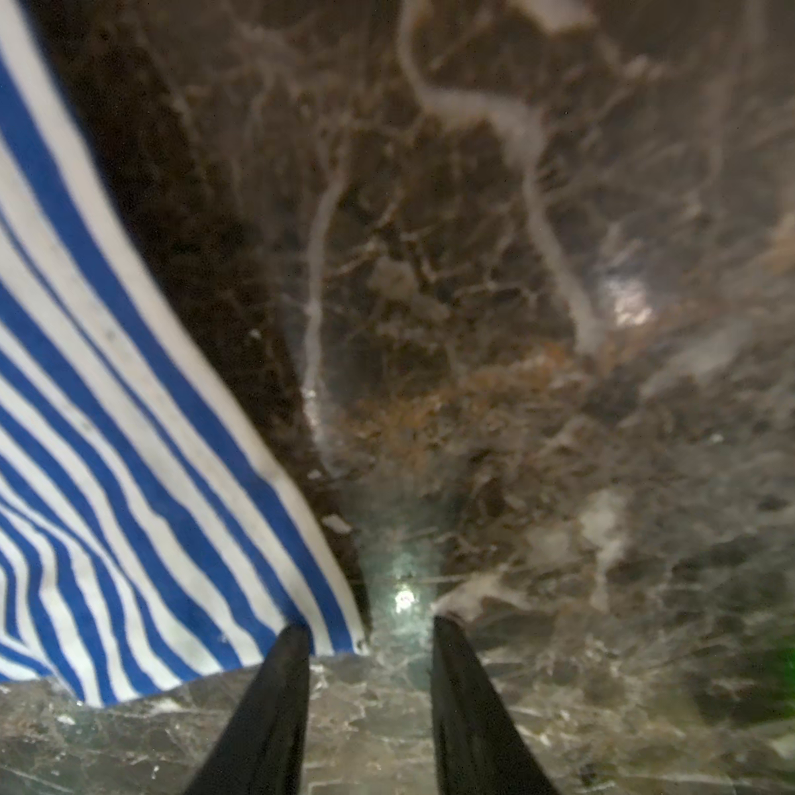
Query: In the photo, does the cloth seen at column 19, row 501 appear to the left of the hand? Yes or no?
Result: Yes
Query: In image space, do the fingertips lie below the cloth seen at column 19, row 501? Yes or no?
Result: Yes
